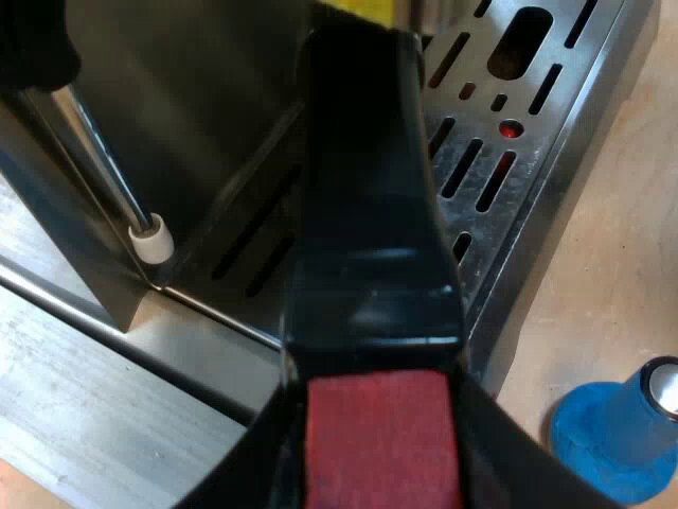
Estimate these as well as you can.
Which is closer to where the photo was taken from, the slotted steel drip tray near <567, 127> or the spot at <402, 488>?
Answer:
The spot at <402, 488>.
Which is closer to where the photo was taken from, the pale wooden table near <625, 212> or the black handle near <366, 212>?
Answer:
The black handle.
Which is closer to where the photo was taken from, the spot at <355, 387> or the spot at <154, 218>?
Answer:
The spot at <355, 387>.
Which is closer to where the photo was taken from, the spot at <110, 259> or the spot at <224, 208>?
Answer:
The spot at <110, 259>.
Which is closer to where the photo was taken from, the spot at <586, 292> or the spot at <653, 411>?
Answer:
The spot at <653, 411>.
